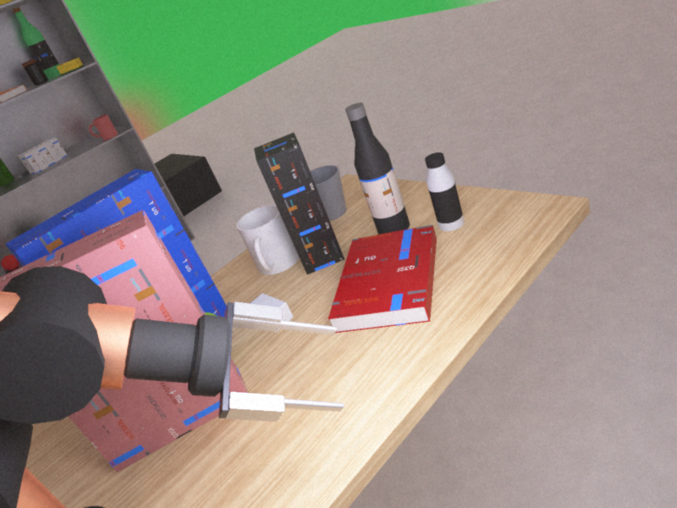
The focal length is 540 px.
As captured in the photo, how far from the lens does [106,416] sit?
65.0 centimetres

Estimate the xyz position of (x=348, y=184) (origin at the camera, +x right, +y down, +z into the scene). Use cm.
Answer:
(2.1, -15.2, 118.5)

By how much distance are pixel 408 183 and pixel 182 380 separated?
70.3 centimetres

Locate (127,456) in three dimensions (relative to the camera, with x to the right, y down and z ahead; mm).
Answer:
(-268, 257, 682)

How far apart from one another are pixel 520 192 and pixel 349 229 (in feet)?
1.025

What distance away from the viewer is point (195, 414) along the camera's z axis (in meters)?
0.696

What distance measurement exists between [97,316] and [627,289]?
1480mm

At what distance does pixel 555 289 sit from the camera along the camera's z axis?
162.7 centimetres

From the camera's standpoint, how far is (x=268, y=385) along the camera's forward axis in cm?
72.8

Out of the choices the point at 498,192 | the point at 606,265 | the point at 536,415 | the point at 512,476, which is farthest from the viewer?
the point at 606,265

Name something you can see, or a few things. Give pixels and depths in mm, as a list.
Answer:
- box (299,202): 865 mm
- mug (267,240): 934 mm
- bottle (443,193): 859 mm

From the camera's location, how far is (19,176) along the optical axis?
240.2 centimetres

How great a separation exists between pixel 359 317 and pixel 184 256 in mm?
283

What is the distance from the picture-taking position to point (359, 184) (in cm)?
116.6

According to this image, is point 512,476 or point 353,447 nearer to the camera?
point 353,447

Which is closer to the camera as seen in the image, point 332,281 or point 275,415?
point 275,415

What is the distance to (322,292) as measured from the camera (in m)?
0.870

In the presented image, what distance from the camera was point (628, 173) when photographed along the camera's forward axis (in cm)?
200.9
